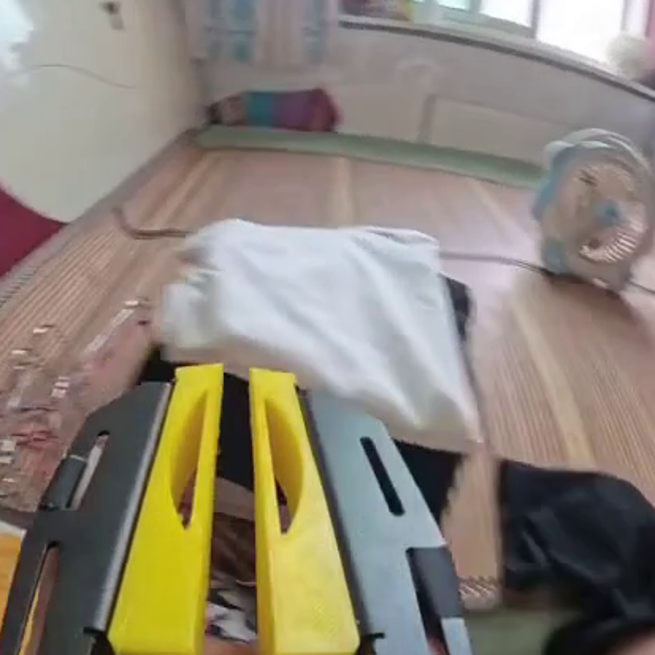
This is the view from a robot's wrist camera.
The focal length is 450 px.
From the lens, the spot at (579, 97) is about 188 cm away.
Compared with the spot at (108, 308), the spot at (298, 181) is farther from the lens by 66 cm.
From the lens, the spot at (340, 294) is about 46 cm away.
